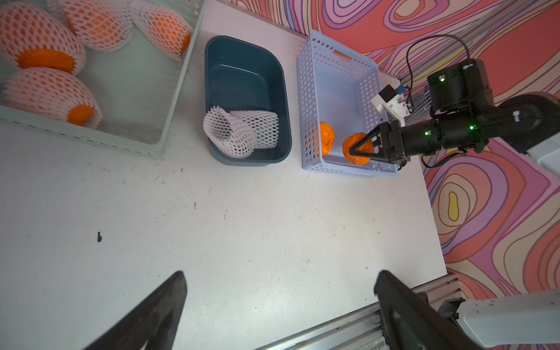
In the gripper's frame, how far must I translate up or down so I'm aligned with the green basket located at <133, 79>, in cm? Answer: 6.9 up
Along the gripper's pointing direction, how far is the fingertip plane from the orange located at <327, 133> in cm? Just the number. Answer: 39.0
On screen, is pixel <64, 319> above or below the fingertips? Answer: below
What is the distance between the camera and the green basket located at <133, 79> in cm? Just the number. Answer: 34.6
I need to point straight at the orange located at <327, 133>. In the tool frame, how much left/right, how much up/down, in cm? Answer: 11.1 right, then 4.4 down
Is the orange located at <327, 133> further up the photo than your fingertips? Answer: yes
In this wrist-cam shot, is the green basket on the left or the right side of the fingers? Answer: left
